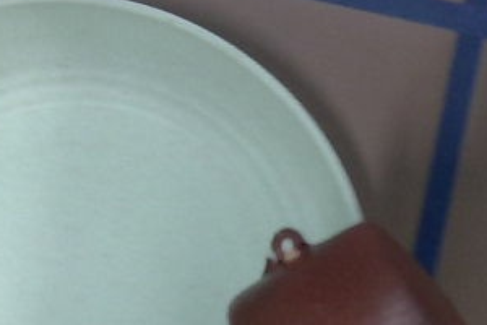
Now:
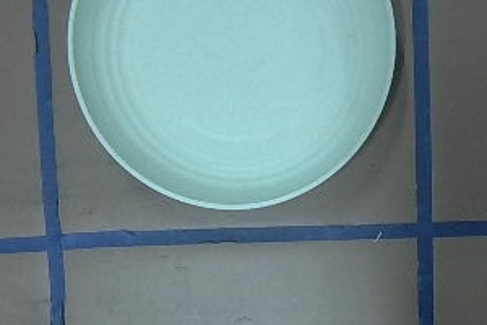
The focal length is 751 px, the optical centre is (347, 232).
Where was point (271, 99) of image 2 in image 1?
out of view
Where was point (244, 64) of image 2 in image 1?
[89, 323]
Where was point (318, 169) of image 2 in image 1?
out of view
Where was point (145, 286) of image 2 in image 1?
out of view
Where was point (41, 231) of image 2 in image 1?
out of view
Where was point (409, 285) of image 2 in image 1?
out of view
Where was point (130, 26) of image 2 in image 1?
out of view
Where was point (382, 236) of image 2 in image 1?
out of view
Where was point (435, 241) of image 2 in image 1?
out of view
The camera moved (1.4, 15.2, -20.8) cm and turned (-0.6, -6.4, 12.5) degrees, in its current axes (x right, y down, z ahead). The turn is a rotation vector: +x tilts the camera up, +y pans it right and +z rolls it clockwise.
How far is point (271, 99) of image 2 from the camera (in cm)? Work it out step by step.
In image 1: out of view, so can't triangulate
Estimated depth ~ 48.0 cm
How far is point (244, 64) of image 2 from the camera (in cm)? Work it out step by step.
In image 1: (89, 323)
Lens distortion: small
Without the rotation = (89, 323) rotated by (0.6, 6.4, -12.5) degrees = (203, 356)
Disparity in y = 356 - 64 = 292 px
Pixels from centre = 356 - 232 = 124 px
Depth = (focal length * move down - pixels from centre * move ahead) / disparity = (751 * 15.2 - 124 * (-20.8)) / 292 = (11415.2 - (-2579.2)) / 292 = 13994.4 / 292 = 47.9 cm
